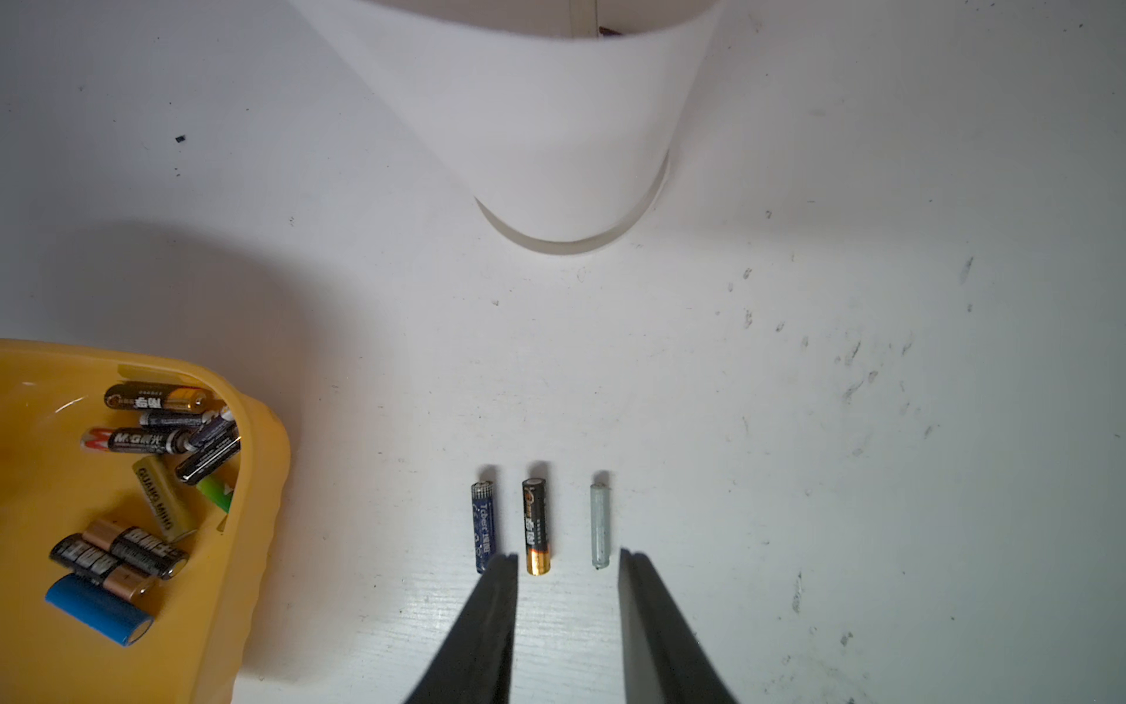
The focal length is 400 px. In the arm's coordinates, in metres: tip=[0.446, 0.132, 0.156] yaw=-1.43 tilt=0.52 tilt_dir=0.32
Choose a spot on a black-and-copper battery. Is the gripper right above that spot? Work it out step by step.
Black-and-copper battery: at (537, 546)
Where the gripper would land: (588, 452)
Offset right in the image ≈ -0.029 m
Offset up in the image ≈ -0.048 m
Image right, in the arm's axes = (cos(yaw), sin(yaw)) = (cos(-1.43), sin(-1.43)) = (0.140, -0.990)
Image up, in the arm's axes = (-sin(yaw), cos(yaw)) = (0.990, 0.140)
Move = offset right * image right + offset up * image up = -0.029 * (0.140, -0.990) + (-0.048) * (0.990, 0.140) = (-0.052, 0.022) m
Goal = tip + move = (0.446, 0.132) + (-0.052, 0.022) = (0.394, 0.154) m
Length of the move = sqrt((-0.052)^2 + 0.022^2) = 0.056 m
Lined up (within 0.02 m)? 0.056 >= 0.02, so no
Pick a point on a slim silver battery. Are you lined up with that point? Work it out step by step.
Slim silver battery: at (600, 492)
Where the gripper would land: (588, 452)
Offset right in the image ≈ 0.007 m
Offset up in the image ≈ -0.019 m
Image right, in the arm's axes = (cos(yaw), sin(yaw)) = (cos(-1.43), sin(-1.43)) = (0.140, -0.990)
Image up, in the arm's axes = (-sin(yaw), cos(yaw)) = (0.990, 0.140)
Move = offset right * image right + offset up * image up = 0.007 * (0.140, -0.990) + (-0.019) * (0.990, 0.140) = (-0.018, -0.010) m
Goal = tip + move = (0.446, 0.132) + (-0.018, -0.010) = (0.428, 0.122) m
Length of the move = sqrt((-0.018)^2 + (-0.010)^2) = 0.021 m
Lined up (within 0.02 m)? 0.021 >= 0.02, so no
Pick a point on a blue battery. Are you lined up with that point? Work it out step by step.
Blue battery: at (482, 490)
Where the gripper would land: (588, 452)
Offset right in the image ≈ -0.062 m
Offset up in the image ≈ -0.019 m
Image right, in the arm's axes = (cos(yaw), sin(yaw)) = (cos(-1.43), sin(-1.43)) = (0.140, -0.990)
Image up, in the arm's axes = (-sin(yaw), cos(yaw)) = (0.990, 0.140)
Move = offset right * image right + offset up * image up = -0.062 * (0.140, -0.990) + (-0.019) * (0.990, 0.140) = (-0.027, 0.059) m
Goal = tip + move = (0.446, 0.132) + (-0.027, 0.059) = (0.419, 0.191) m
Length of the move = sqrt((-0.027)^2 + 0.059^2) = 0.065 m
Lined up (within 0.02 m)? 0.065 >= 0.02, so no
